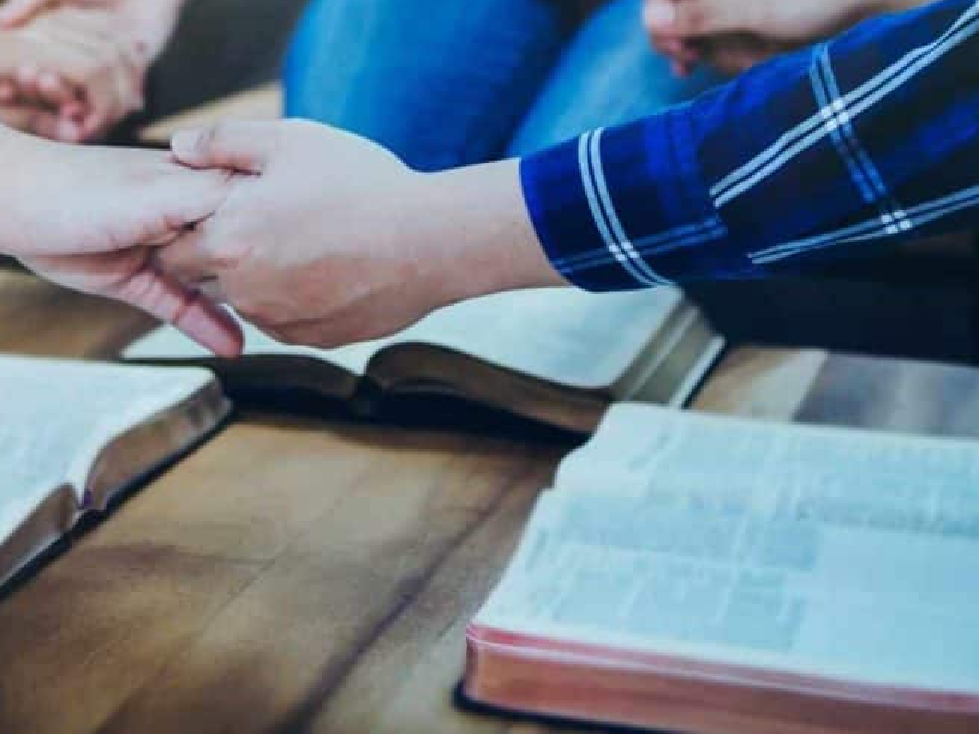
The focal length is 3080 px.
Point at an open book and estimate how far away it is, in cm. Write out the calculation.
Pixel: (490, 357)
Edges: (124, 357), (721, 346)
Apparent span = √((721 − 124)² + (357 − 346)²) = 597 px
Real span ≈ 29.7 cm
Depth = focal length × real span / apparent span = 3080 × 29.7 / 597 = 153.2 cm
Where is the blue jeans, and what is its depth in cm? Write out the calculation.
Pixel: (469, 58)
Edges: (293, 44), (712, 76)
Apparent span = √((712 − 293)² + (76 − 44)²) = 420 px
Real span ≈ 26.6 cm
Depth = focal length × real span / apparent span = 3080 × 26.6 / 420 = 195.1 cm
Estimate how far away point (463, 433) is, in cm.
150.8
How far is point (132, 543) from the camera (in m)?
1.370
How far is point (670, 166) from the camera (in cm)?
133.1
